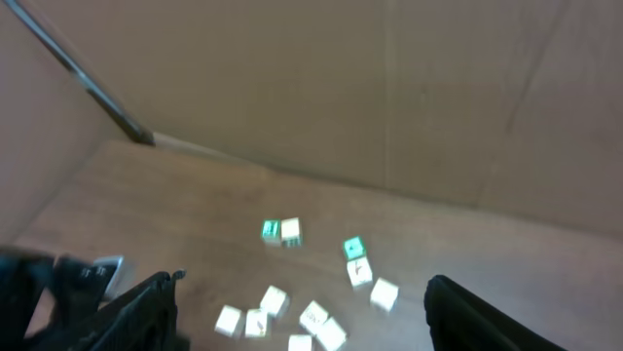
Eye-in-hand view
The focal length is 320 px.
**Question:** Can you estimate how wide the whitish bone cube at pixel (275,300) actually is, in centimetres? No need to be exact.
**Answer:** 4 cm

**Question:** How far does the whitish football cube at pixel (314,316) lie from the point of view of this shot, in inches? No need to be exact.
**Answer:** 17 in

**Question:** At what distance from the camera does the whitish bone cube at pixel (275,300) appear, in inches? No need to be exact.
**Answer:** 18 in

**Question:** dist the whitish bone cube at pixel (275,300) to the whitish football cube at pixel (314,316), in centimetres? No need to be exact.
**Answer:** 6 cm

